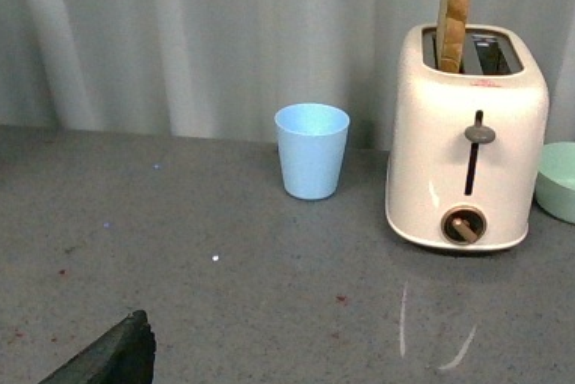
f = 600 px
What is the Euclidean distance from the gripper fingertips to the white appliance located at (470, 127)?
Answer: 39.5 centimeters.
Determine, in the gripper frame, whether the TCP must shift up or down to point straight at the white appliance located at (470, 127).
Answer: Down.
